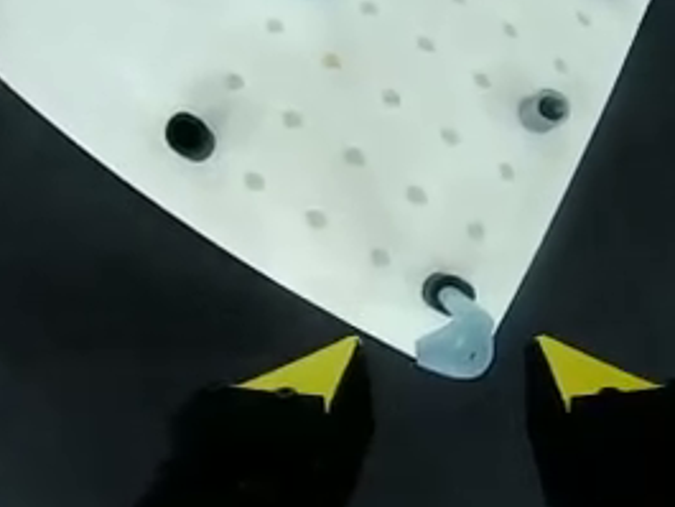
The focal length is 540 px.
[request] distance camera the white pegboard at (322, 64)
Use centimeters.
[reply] I'd estimate 14.5 cm.
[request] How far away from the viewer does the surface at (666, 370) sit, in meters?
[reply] It's about 0.163 m away.
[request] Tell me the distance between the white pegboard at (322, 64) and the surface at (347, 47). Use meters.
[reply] The distance is about 0.009 m.
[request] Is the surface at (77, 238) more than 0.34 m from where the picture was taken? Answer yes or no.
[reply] No.
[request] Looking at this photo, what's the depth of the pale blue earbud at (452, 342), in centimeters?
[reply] Somewhere near 11.9 cm.
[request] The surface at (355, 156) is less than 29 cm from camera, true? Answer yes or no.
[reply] Yes.
